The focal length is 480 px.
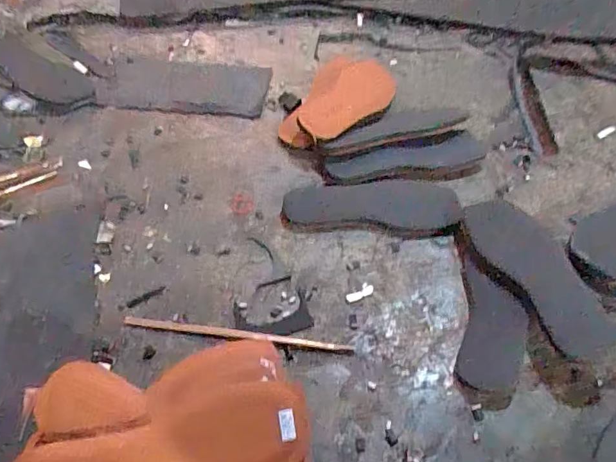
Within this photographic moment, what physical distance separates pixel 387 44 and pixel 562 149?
385 mm

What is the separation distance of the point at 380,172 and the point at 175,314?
1.109 feet

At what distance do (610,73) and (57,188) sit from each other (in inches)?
36.87

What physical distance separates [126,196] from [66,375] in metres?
0.317

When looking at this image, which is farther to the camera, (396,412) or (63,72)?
(63,72)

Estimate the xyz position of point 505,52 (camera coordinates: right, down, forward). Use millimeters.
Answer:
(362, -326, 865)

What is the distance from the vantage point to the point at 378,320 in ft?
1.748

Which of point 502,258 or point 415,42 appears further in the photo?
point 415,42

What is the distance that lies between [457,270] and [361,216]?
0.143 metres

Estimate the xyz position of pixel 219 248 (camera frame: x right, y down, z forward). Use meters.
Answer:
(-0.112, 0.022, 0.606)

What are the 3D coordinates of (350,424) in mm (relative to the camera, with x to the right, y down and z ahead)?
(42, 190, 459)

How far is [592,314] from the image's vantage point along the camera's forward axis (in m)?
0.523

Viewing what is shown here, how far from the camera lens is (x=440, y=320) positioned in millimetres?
534

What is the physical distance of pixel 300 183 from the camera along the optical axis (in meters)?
0.683

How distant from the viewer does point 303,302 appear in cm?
55.1

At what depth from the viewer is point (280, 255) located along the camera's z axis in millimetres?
599

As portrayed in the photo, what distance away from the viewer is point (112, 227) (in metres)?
0.627

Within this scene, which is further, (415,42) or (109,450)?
(415,42)

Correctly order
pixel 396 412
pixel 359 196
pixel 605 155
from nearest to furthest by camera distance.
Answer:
1. pixel 396 412
2. pixel 359 196
3. pixel 605 155

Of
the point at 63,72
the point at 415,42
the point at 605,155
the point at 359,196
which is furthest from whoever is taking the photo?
the point at 415,42

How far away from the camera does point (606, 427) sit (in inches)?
17.50

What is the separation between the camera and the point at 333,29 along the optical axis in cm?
92.4

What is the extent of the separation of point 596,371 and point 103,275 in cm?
56.4
